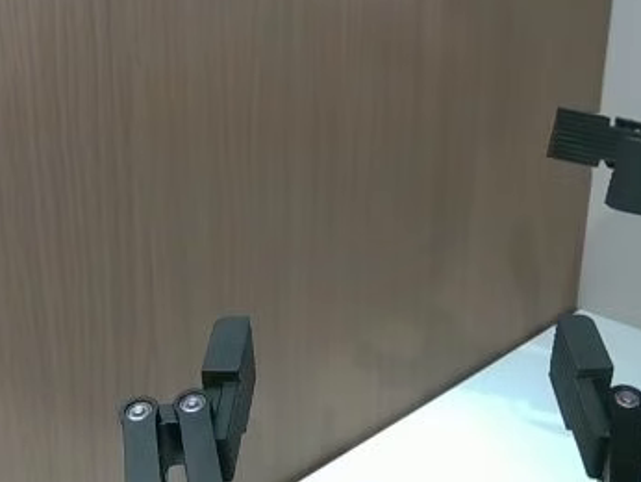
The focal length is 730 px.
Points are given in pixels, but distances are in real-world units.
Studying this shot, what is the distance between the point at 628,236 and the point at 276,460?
0.480m

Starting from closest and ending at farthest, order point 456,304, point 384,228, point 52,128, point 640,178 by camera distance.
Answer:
point 640,178, point 52,128, point 384,228, point 456,304

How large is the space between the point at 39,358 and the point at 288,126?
20.4cm

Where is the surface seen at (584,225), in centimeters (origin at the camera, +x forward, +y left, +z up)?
(83.3, -30.9, 1.8)

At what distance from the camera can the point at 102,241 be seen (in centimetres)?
41.5

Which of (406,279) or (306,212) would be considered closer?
(306,212)

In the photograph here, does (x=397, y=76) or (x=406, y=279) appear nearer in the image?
(x=397, y=76)

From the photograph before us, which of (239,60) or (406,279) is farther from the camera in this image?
(406,279)

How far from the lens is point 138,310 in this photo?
17.46 inches

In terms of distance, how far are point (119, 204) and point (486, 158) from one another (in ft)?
1.179

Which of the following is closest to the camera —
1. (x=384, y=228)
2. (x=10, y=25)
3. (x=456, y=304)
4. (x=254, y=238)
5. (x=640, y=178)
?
(x=640, y=178)

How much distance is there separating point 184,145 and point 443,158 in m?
0.256

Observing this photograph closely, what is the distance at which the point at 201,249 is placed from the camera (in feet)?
1.520

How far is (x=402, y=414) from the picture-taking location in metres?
0.668

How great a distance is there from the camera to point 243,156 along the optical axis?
46.5 centimetres

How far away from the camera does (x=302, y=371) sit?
1.835ft

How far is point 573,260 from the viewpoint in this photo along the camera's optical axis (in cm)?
83.7

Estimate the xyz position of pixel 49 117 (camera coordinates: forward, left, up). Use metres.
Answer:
(0.373, 0.136, 0.062)

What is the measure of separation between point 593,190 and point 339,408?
16.28 inches

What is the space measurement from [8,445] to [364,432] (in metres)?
0.307

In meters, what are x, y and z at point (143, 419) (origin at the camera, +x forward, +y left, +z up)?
(0.162, 0.037, -0.038)

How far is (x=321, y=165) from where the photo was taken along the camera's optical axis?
51.4 cm

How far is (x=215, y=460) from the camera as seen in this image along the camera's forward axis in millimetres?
154
